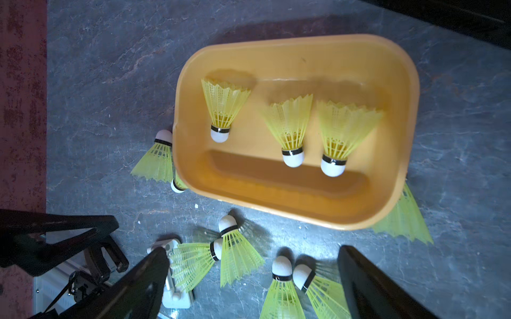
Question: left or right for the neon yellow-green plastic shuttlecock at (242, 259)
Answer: The neon yellow-green plastic shuttlecock at (242, 259) lies to the gripper's left.

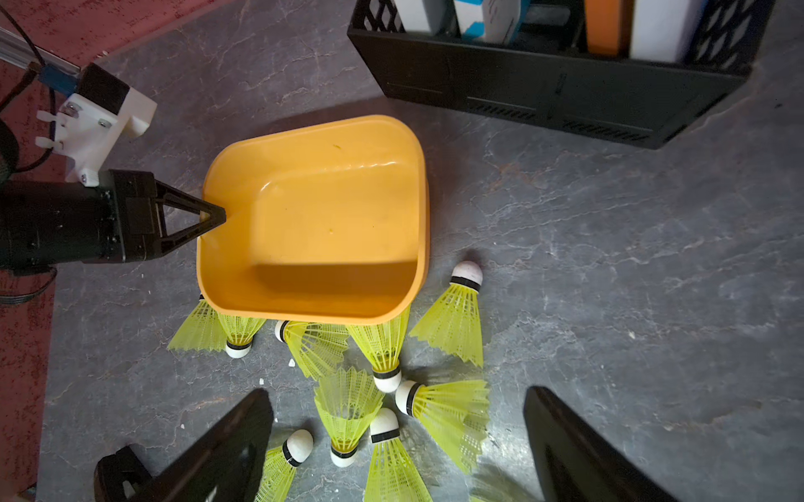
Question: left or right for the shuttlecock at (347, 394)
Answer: The shuttlecock at (347, 394) lies to the gripper's left.

